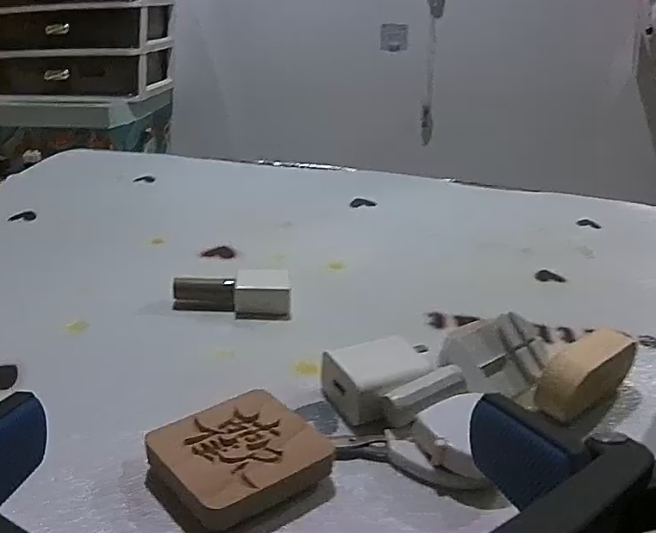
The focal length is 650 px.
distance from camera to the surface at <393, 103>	128.6 cm
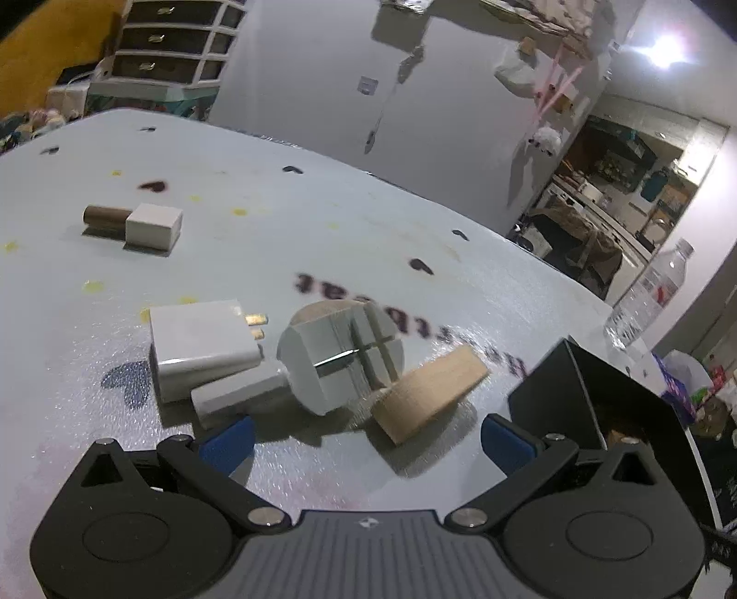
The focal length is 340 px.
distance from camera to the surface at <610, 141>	208.4 cm
